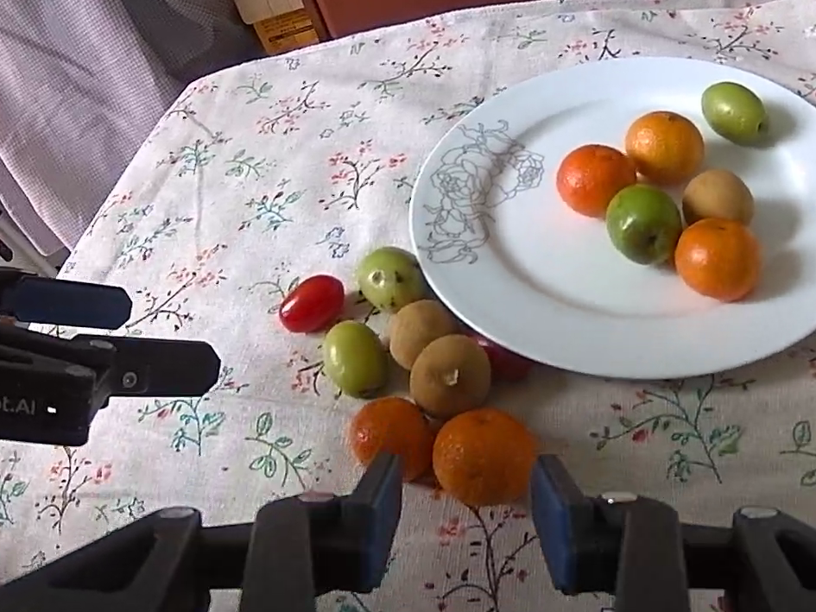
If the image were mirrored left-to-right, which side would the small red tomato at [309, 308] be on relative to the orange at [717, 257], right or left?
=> right
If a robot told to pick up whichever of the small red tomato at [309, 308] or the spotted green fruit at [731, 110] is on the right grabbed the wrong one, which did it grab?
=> the small red tomato
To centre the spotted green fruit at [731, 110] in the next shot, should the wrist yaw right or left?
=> right
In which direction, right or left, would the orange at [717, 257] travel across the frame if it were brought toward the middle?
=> left
